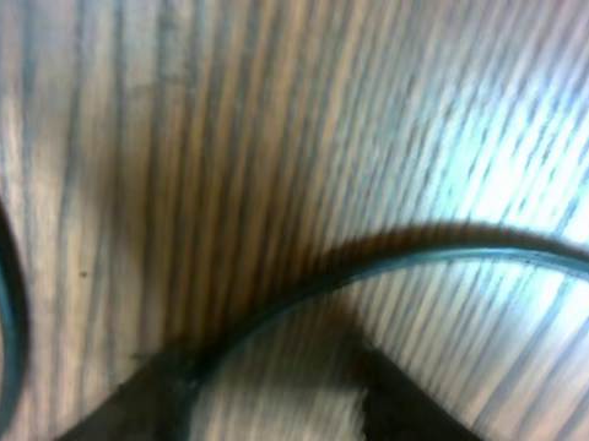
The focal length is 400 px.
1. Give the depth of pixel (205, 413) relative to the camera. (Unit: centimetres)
Roughly 10.3 cm.
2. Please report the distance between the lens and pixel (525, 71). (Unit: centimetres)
7.1 cm.
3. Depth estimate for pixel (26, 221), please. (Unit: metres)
Its depth is about 0.080 m.
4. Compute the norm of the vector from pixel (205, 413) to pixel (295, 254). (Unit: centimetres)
roughly 5.2 cm
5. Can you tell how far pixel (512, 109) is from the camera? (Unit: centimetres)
Depth: 7.3 cm.
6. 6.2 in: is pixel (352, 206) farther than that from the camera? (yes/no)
No
